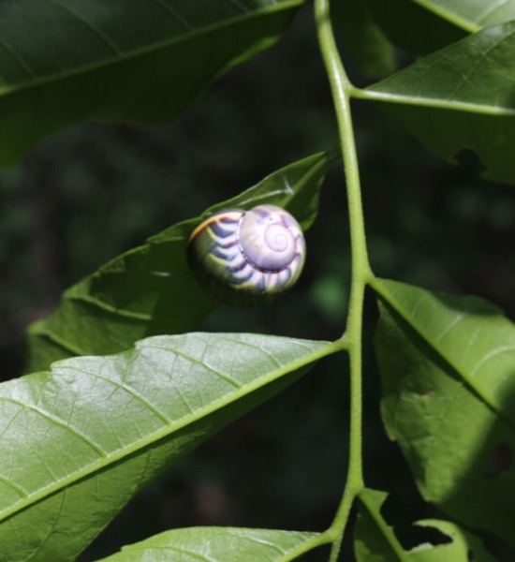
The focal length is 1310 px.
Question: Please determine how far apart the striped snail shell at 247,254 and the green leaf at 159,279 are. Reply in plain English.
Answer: I'd say 3 cm.

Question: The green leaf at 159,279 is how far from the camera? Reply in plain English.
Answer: 23 cm.

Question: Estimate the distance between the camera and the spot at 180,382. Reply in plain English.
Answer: Close to 20 cm.

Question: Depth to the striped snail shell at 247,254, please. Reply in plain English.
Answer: Roughly 25 cm from the viewpoint.

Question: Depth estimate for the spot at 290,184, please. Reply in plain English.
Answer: Close to 22 cm.

